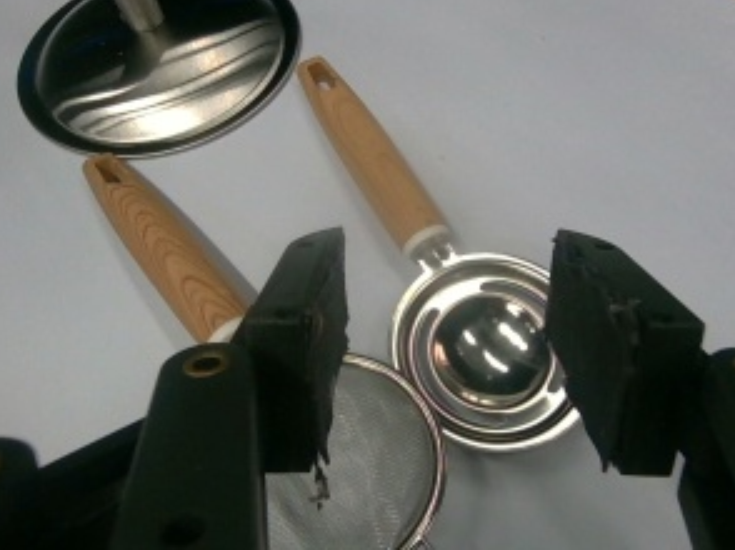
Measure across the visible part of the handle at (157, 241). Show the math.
Actual size ≈ 2.3 cm
Edges: (136, 258), (184, 222)
Apparent size = sqrt((184 - 136)^2 + (258 - 222)^2) = 60 px
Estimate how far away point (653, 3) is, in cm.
29.5
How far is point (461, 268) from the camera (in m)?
0.209
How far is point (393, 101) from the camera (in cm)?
26.7
